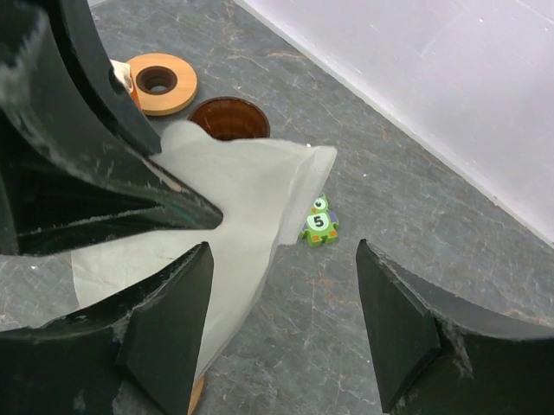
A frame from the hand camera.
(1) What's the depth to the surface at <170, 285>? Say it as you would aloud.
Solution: ninety-eight millimetres
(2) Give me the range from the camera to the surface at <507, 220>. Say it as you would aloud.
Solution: five hundred sixty-three millimetres
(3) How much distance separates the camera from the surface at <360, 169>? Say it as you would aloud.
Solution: five hundred seventy-three millimetres
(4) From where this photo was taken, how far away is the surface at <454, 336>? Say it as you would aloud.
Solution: sixty-three millimetres
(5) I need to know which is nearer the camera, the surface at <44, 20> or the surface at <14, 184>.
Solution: the surface at <44, 20>
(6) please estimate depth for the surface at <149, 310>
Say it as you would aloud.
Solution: eighty-three millimetres
